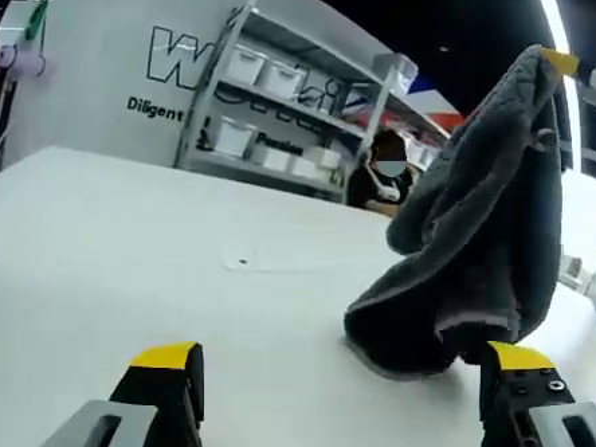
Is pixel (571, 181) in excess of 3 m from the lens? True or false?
true
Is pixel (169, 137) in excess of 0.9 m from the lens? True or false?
true
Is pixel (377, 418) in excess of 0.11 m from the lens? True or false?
true
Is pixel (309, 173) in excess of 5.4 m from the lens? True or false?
false
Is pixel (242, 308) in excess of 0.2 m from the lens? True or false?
true
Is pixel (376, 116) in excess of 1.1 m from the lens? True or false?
true
